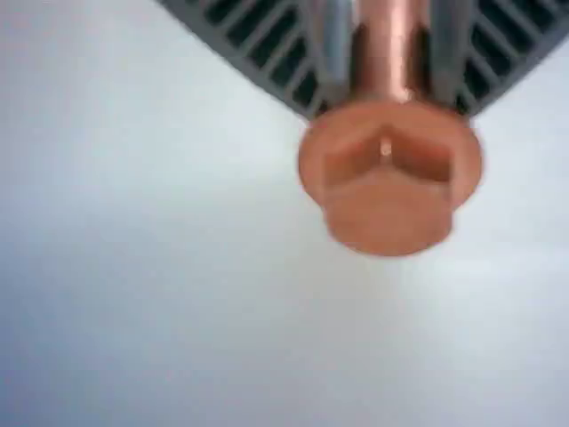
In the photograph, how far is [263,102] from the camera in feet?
0.41

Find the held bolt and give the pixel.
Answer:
(387, 173)

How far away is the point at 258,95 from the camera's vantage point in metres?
0.12
